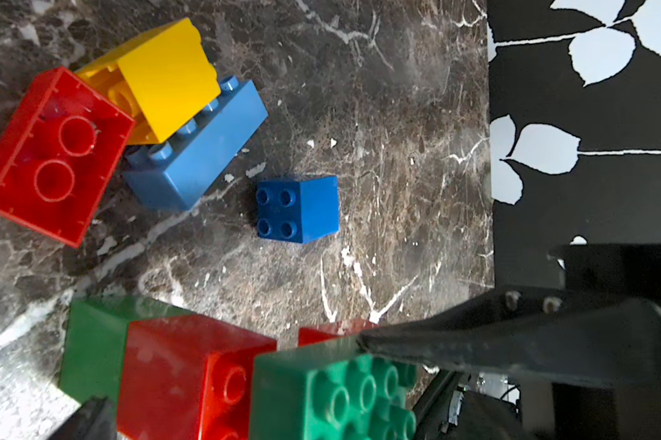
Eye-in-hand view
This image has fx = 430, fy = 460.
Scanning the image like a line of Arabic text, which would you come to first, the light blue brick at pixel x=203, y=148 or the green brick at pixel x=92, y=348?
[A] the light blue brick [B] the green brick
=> A
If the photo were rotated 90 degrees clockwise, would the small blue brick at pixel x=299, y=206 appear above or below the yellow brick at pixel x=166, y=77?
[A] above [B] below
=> B
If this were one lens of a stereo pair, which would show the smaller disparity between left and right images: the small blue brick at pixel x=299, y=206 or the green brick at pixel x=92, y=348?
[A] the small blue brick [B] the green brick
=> A
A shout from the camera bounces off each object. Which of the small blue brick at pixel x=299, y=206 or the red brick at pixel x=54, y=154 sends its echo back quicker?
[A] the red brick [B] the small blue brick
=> A
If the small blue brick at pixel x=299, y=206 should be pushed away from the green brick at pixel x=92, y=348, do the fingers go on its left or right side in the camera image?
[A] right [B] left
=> B
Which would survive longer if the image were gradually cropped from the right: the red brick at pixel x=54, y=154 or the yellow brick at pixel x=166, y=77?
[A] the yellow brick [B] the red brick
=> B
